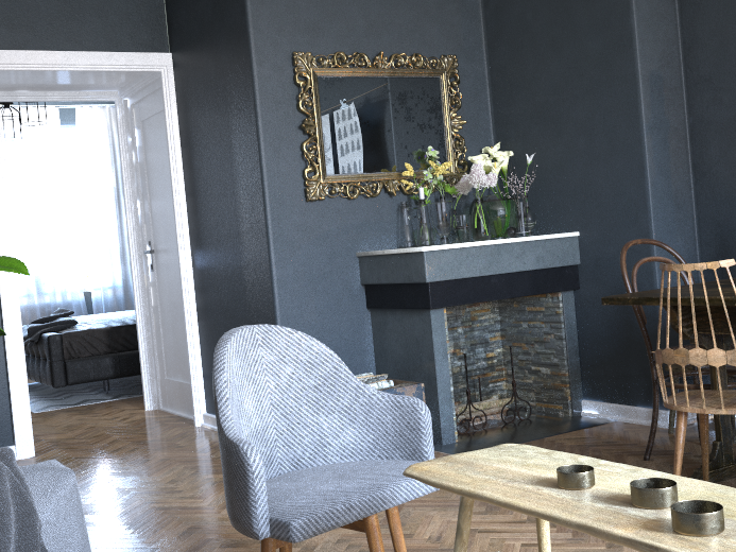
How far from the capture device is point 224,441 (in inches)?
87.4

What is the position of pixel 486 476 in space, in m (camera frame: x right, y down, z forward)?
(0.22, 0.38, 1.79)

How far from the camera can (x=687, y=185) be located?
473 centimetres

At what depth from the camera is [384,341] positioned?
195 inches

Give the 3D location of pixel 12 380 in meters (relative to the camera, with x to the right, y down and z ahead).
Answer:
(-1.97, 0.58, 5.11)

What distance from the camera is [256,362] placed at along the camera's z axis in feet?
8.32

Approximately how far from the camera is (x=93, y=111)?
9934 millimetres

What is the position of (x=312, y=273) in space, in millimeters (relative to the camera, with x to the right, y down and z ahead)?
(-287, -14, 4867)

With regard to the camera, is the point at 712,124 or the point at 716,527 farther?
the point at 712,124

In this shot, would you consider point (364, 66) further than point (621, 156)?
Yes

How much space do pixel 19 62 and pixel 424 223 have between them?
7.98 feet

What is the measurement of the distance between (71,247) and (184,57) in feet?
16.0

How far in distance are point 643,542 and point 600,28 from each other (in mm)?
3825

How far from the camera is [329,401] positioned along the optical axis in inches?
103

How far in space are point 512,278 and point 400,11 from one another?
5.30 ft

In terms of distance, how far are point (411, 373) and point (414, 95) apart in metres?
1.55

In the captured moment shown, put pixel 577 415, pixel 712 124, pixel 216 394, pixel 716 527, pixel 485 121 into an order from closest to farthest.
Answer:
pixel 716 527 → pixel 216 394 → pixel 712 124 → pixel 577 415 → pixel 485 121

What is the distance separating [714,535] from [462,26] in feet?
14.5

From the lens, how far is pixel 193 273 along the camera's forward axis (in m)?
5.66

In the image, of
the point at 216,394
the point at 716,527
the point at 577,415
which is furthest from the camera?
the point at 577,415

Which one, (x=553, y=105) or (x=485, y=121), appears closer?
(x=553, y=105)

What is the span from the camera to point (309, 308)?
4.85 m

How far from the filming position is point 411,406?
258 cm
